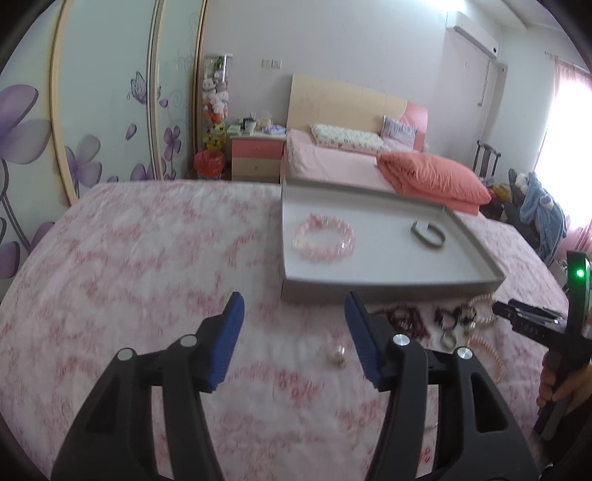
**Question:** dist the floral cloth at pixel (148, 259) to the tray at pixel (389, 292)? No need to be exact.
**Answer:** It comes to 26 cm.

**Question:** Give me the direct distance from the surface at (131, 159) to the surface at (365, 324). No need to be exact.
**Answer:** It comes to 134 cm.

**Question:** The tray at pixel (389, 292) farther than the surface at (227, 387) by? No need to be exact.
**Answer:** I'd say 7 cm.

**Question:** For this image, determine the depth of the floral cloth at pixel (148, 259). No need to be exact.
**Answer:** Somewhere near 22 cm.

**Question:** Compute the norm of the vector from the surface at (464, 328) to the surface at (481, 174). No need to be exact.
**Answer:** Roughly 273 cm.

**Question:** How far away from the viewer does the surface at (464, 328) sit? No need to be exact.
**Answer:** 20 cm.

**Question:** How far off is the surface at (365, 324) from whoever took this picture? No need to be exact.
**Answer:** Depth: 9 cm.

